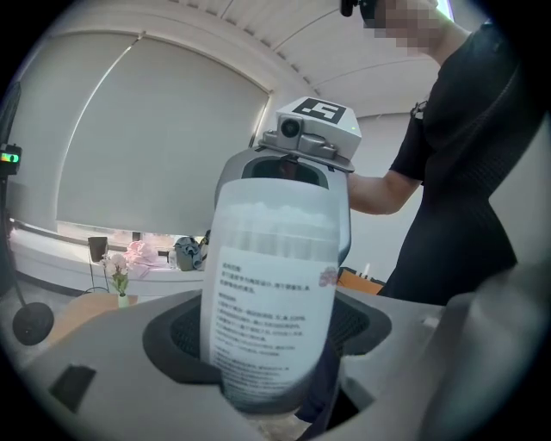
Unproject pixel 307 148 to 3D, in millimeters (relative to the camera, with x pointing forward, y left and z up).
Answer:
(128, -35, 78)

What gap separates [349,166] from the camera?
0.128 meters

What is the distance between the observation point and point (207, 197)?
4.081 feet

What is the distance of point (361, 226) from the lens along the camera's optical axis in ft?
4.716

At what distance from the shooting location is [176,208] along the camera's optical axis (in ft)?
3.488

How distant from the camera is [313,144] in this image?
0.409 ft

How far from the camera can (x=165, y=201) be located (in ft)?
3.218

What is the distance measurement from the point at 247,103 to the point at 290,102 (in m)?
0.572

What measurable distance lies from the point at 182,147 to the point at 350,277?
7.136 ft

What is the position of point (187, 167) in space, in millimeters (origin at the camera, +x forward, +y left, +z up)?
(1043, 834, 504)

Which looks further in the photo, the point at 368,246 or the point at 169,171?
the point at 368,246

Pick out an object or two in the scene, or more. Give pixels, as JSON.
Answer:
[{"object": "cotton swab container", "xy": [271, 294]}]

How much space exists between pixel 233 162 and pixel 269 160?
3.6 cm

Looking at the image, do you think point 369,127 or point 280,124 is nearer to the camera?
point 280,124

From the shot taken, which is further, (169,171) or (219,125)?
(219,125)

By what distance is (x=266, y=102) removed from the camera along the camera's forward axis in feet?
4.456

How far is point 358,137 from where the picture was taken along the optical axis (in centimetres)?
11.4

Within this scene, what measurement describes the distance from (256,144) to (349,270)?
1871mm
